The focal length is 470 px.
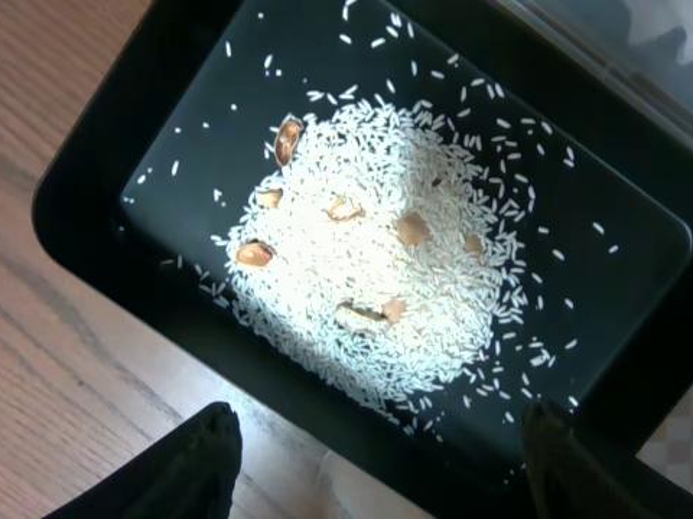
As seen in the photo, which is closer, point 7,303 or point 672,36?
point 672,36

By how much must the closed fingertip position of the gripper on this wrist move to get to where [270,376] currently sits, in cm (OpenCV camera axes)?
(-4.1, 2.1, 12.7)

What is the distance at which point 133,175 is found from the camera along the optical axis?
238mm

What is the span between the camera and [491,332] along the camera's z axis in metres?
0.231

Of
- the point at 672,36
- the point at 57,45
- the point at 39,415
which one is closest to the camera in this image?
the point at 672,36

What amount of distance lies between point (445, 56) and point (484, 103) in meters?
0.029

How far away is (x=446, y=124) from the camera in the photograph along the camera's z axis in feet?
0.732

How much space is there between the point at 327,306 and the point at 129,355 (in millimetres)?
108

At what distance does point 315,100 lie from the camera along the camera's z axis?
0.227m

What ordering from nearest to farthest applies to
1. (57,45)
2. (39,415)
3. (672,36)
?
(672,36), (57,45), (39,415)

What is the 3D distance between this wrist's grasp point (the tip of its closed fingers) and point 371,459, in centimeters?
13.0

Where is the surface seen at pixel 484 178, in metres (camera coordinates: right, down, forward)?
(0.067, -0.040, 0.224)

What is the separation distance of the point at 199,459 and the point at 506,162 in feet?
0.635

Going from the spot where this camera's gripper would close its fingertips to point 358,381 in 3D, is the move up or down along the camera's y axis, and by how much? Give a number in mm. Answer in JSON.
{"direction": "down", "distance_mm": 28}

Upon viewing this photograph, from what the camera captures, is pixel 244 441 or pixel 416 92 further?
pixel 244 441

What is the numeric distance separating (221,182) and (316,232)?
0.053m

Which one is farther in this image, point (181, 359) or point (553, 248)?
point (181, 359)

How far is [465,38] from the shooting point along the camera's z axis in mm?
212

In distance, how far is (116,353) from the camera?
0.824 feet

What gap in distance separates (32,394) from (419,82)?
25.6cm

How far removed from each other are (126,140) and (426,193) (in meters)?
0.142

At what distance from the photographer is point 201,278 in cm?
24.0

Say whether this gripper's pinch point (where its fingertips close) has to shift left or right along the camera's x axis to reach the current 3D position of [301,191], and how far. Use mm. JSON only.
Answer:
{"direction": "left", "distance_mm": 27}

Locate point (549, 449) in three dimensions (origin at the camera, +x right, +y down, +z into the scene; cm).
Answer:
(3.7, 3.4, 8.2)

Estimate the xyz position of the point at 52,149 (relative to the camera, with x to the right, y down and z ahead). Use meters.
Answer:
(-0.145, -0.055, 0.241)

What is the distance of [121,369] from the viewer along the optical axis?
9.92 inches

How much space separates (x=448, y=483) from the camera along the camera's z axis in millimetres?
231
